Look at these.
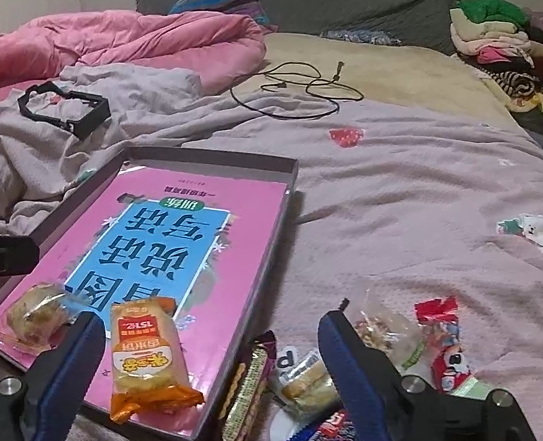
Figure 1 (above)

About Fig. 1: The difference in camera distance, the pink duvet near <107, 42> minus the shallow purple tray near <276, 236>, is 533 mm.
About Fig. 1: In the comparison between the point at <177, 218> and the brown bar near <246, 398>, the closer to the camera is the brown bar near <246, 398>.
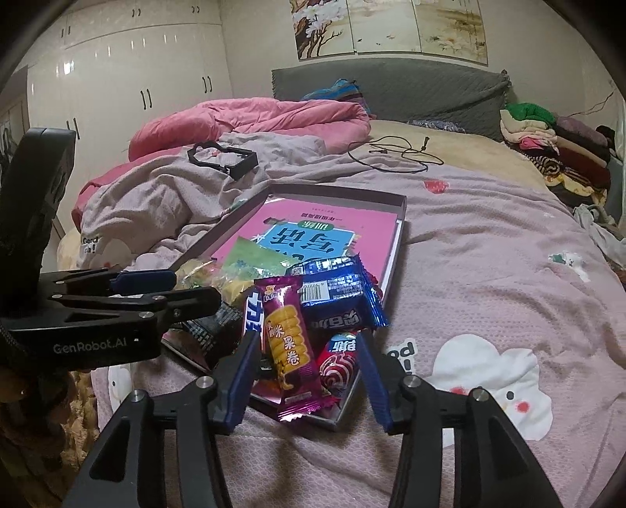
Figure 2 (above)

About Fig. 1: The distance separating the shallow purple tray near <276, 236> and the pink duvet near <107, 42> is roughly 889 mm.
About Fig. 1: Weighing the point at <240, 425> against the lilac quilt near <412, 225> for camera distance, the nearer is the point at <240, 425>.
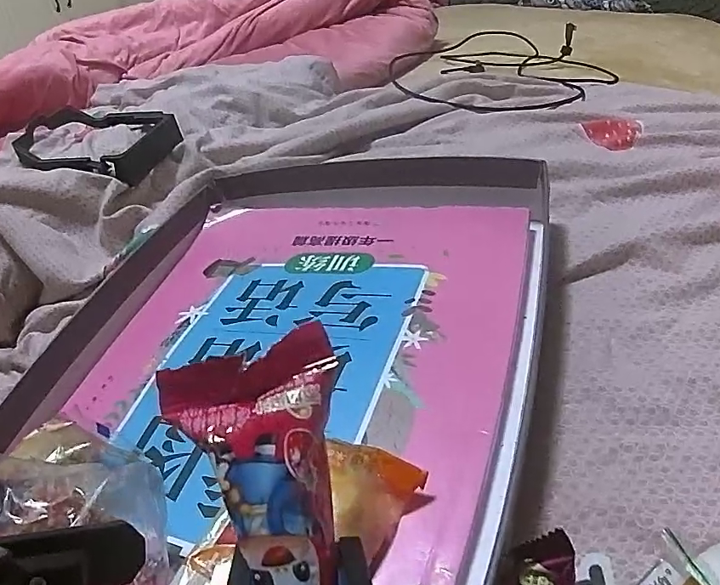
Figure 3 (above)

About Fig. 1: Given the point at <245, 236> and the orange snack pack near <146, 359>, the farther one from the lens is the point at <245, 236>.
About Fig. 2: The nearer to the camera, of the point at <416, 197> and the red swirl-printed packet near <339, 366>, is the red swirl-printed packet near <339, 366>.
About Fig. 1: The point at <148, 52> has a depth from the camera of 797 mm.
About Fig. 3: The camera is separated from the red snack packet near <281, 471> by 90 mm.
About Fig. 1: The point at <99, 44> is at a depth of 788 mm.
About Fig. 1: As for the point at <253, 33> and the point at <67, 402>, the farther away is the point at <253, 33>.
